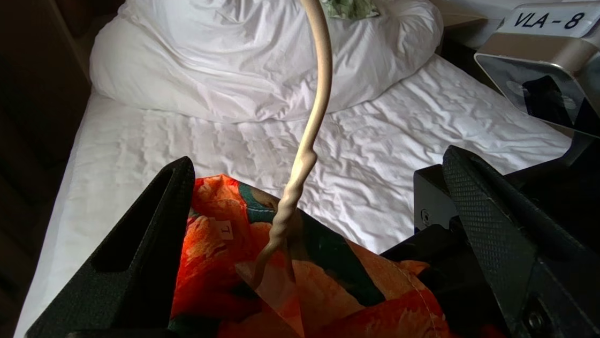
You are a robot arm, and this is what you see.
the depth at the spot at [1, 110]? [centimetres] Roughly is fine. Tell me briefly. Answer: The distance between the lens and the spot at [1, 110] is 157 centimetres.
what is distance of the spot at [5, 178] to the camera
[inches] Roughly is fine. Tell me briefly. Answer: Measured from the camera, the spot at [5, 178] is 58 inches away.
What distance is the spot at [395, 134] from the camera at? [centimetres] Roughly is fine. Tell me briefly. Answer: From where the picture was taken, the spot at [395, 134] is about 84 centimetres away.
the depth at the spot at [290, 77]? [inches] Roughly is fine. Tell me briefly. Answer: In this image, the depth of the spot at [290, 77] is roughly 35 inches.
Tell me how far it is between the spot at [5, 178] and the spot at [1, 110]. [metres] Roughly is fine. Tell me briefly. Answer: The spot at [1, 110] lies at a distance from the spot at [5, 178] of about 0.34 metres.
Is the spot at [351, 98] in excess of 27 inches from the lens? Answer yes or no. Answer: Yes.
